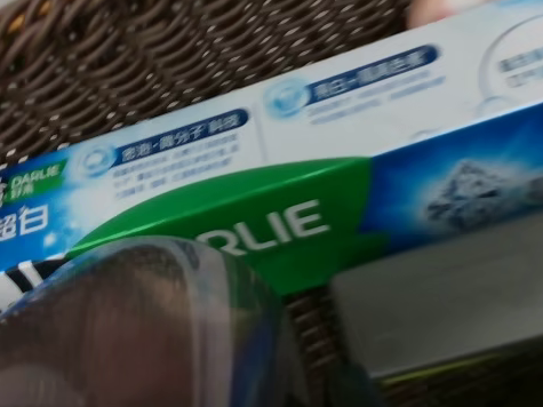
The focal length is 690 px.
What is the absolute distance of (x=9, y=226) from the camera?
0.711 feet

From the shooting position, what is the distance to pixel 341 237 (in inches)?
8.73

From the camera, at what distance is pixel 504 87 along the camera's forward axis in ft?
0.639

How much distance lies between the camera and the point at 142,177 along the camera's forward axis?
0.213 m

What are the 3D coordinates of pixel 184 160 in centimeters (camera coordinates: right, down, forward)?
(-2.6, -1.3, 21.2)

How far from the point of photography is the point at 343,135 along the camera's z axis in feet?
0.660

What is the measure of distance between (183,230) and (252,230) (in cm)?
2.1

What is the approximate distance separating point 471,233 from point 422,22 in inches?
2.99

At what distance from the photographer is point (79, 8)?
209mm

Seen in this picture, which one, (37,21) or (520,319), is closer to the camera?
(520,319)

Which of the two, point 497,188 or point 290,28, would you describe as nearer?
point 497,188

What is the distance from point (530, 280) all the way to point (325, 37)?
0.113 metres

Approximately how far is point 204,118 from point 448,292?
9.1 cm

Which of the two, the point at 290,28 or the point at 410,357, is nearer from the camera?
the point at 410,357

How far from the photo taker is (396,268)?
0.647ft

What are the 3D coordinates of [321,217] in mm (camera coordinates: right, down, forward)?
(15, 4, 213)

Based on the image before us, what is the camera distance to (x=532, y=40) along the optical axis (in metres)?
0.201

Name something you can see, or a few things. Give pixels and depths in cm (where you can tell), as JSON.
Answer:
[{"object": "translucent mauve cup", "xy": [132, 354]}, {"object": "blue-green toothpaste box", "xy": [293, 181], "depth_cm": 19.9}]
